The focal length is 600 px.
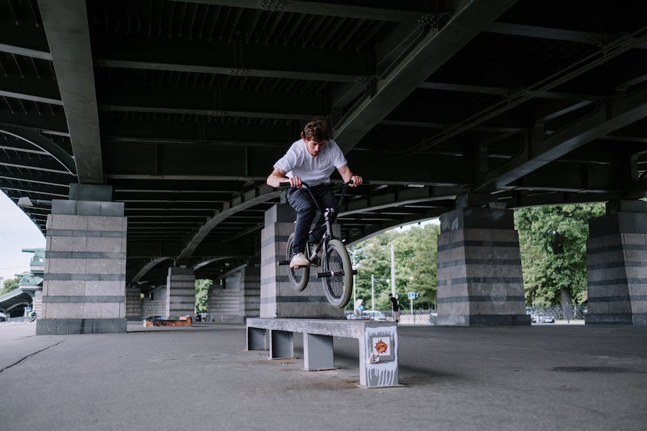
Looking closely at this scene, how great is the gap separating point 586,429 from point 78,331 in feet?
66.2

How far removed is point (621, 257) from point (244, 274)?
3665 centimetres

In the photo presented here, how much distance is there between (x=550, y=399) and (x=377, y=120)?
1161 centimetres

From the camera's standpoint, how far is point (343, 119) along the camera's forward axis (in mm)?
16875

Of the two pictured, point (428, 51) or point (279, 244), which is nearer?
point (428, 51)

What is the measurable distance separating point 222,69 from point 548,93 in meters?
8.57

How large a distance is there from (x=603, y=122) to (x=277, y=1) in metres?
10.5

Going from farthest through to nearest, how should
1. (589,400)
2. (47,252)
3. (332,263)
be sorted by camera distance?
(47,252) → (332,263) → (589,400)

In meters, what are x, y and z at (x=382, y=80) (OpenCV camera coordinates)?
(1.38, -3.17, 14.05)

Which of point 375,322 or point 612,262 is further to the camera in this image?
point 612,262

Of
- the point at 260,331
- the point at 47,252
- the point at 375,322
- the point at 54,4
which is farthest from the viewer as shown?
the point at 47,252

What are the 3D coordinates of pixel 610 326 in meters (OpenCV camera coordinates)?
(10.38, 4.00, 21.72)

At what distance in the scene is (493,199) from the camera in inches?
948

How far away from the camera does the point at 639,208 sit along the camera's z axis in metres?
24.5

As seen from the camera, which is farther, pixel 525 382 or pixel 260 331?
pixel 260 331

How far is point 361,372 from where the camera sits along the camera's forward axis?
608 cm

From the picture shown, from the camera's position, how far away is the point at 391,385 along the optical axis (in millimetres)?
5992

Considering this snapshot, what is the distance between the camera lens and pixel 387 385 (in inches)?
236

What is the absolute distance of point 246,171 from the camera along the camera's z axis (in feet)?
67.9

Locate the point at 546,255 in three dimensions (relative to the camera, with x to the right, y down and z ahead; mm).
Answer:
(18445, 3297, 49656)

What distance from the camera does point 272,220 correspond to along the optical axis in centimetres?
2370

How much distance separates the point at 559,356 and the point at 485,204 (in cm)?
1525

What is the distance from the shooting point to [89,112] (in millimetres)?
15281
